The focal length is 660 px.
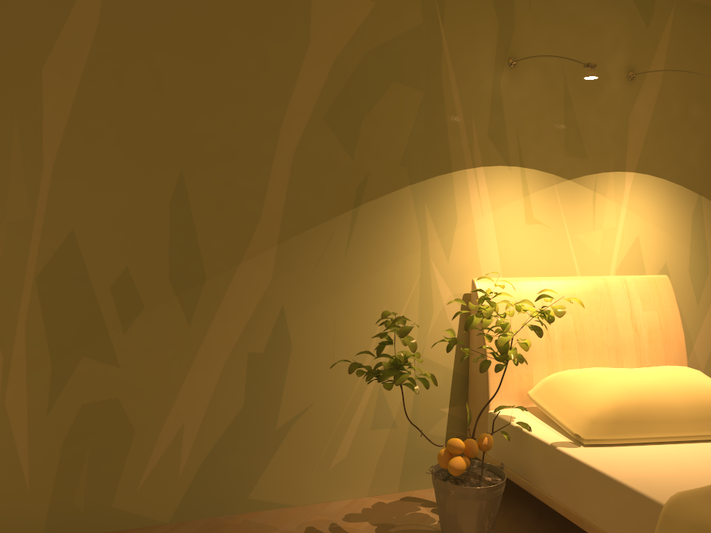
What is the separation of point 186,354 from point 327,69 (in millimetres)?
1187

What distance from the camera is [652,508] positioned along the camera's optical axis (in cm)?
179

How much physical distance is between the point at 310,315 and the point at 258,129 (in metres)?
0.73

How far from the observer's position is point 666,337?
293 centimetres

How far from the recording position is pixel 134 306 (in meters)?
2.35

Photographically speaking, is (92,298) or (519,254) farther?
(519,254)

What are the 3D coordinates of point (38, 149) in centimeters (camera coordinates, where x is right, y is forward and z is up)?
(-105, 221, 39)

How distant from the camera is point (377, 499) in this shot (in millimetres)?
2677

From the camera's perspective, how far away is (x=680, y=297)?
3.16 m

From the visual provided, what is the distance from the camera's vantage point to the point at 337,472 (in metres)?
2.64

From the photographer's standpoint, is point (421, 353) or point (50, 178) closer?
point (50, 178)

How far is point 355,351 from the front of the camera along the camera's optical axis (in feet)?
8.63

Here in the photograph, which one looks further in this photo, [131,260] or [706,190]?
[706,190]

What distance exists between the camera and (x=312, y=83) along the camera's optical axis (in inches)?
98.4

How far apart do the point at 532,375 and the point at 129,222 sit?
65.5 inches

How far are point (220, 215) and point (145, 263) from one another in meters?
0.31

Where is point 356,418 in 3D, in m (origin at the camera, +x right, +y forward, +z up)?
(0.00, 2.65, -0.61)

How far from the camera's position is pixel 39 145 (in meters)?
2.21

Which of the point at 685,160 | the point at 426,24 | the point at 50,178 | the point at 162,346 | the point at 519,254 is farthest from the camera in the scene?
the point at 685,160

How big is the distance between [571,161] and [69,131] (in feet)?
6.64

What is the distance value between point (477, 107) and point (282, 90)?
2.69 feet

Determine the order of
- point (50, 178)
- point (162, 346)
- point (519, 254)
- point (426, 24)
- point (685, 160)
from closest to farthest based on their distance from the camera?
point (50, 178) < point (162, 346) < point (426, 24) < point (519, 254) < point (685, 160)

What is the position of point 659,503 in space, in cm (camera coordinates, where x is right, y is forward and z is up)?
(82, 177, -64)
